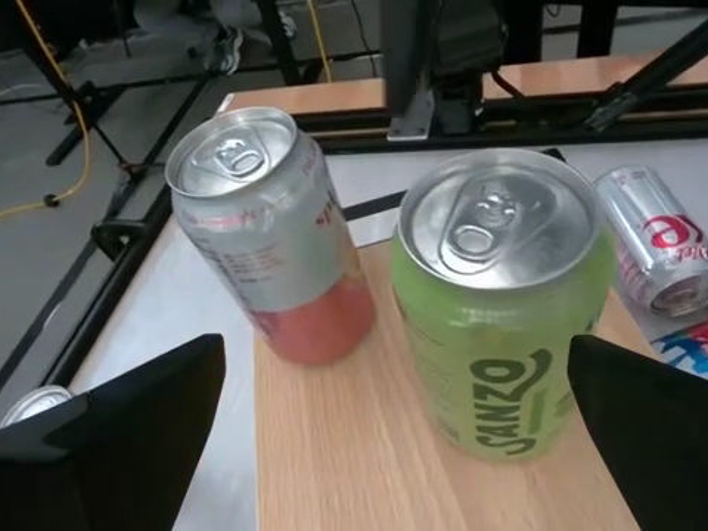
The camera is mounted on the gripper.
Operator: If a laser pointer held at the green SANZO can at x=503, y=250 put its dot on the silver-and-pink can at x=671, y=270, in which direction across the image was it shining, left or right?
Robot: right
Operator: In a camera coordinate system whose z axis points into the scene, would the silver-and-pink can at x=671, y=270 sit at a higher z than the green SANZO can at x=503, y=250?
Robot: yes
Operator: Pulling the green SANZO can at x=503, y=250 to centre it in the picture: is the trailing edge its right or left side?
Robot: right
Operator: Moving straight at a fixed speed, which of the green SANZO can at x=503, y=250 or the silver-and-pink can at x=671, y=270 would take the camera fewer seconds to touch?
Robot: the green SANZO can
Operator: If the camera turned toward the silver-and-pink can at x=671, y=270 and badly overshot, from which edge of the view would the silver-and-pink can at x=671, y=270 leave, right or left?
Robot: left
